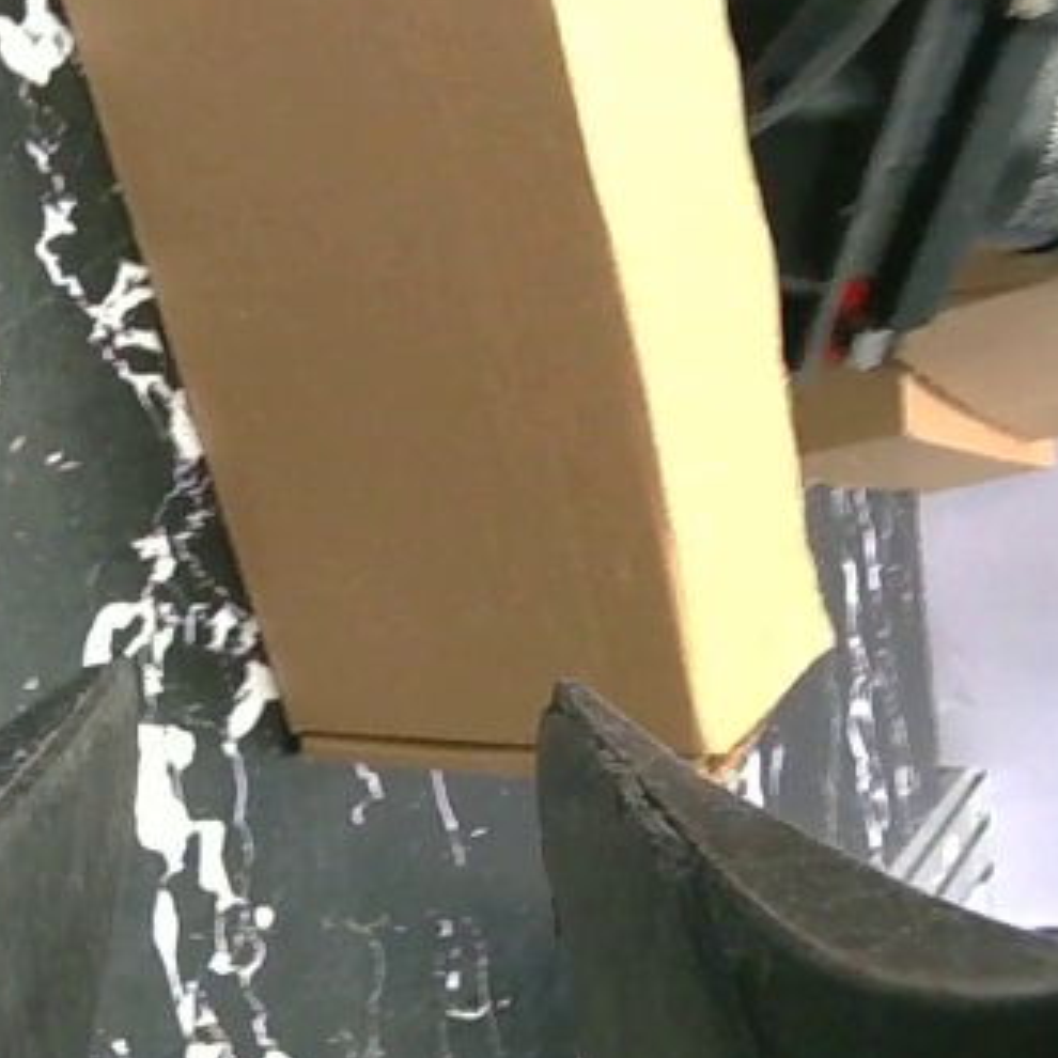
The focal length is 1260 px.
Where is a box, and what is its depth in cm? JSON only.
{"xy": [415, 75], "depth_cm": 19.1}
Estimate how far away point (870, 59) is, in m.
0.238
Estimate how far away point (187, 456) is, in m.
0.242
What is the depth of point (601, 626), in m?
0.209
